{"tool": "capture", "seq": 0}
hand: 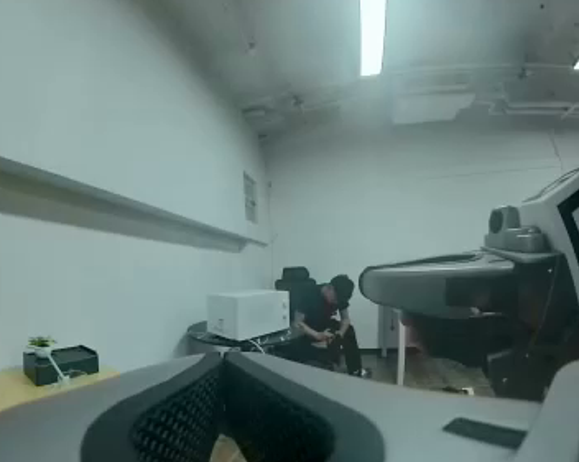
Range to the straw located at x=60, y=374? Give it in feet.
1.6
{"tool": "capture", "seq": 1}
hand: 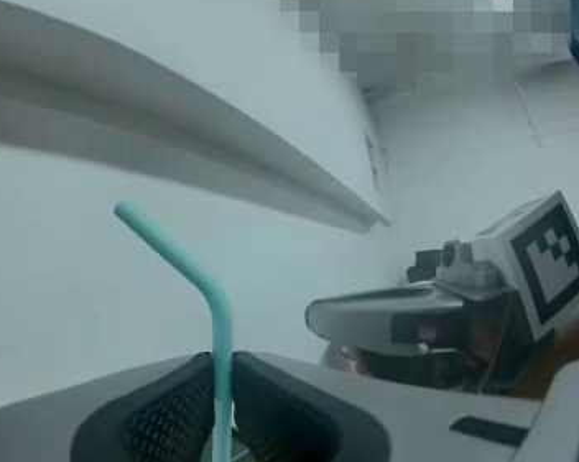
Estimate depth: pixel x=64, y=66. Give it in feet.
0.9
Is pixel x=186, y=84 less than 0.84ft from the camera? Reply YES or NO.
NO
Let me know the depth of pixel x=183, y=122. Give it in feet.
1.8
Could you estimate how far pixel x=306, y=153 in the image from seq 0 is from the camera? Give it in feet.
11.7
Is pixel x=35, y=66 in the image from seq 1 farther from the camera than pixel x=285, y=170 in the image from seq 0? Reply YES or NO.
NO
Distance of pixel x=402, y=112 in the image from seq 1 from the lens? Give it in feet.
9.5
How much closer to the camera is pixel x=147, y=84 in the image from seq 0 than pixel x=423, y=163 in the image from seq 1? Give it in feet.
5.4
